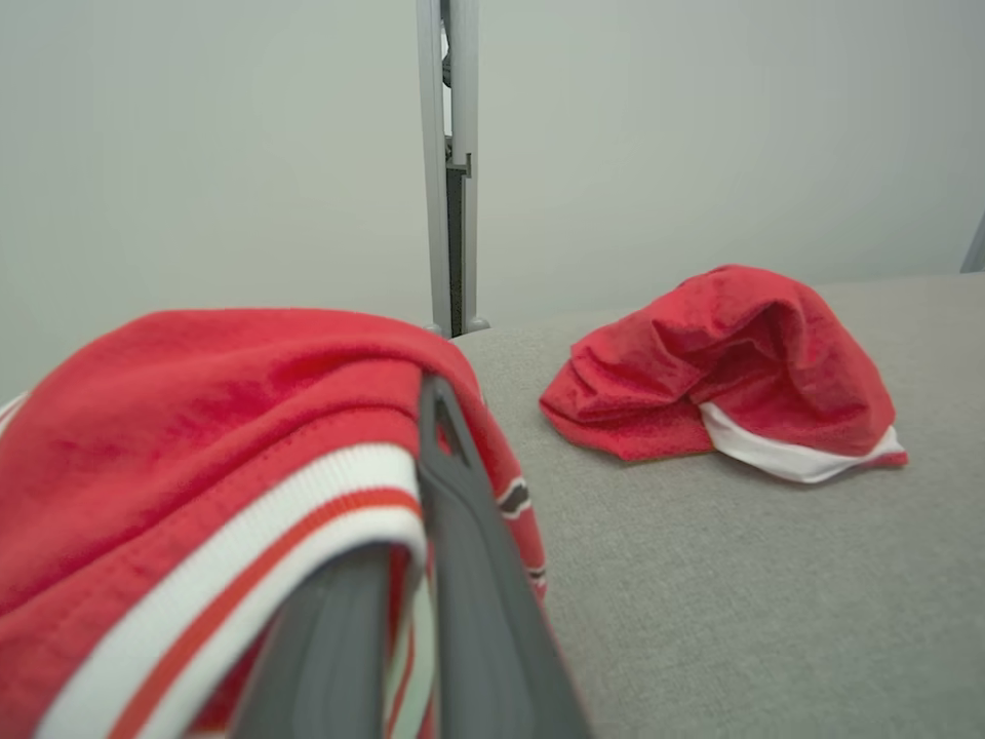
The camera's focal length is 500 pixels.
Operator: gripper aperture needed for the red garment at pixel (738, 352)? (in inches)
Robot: 4.3 in
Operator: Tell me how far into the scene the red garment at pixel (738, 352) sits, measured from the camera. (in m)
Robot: 0.292 m
